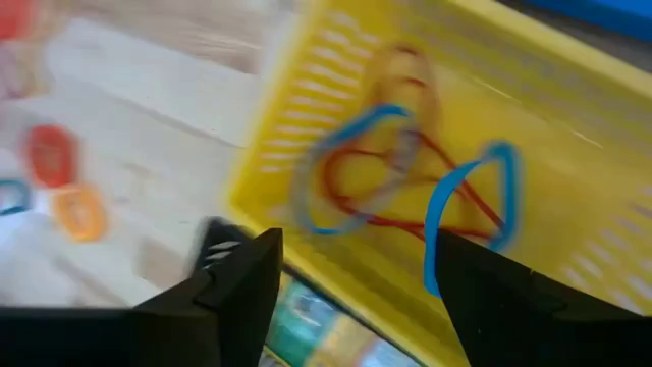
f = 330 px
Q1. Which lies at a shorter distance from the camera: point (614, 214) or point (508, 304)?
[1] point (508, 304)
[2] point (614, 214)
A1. [1]

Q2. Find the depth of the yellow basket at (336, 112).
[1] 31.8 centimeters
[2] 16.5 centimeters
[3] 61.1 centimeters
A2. [2]

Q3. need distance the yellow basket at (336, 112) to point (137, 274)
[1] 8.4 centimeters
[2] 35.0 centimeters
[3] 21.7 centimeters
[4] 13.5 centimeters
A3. [3]

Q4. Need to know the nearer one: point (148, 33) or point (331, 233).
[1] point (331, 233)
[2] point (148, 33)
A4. [1]

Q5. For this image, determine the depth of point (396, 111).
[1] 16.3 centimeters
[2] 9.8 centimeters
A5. [1]

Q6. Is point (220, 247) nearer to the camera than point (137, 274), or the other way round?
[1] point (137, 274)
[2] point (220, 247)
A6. [2]

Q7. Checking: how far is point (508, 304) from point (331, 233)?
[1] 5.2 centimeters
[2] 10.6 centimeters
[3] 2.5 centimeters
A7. [2]

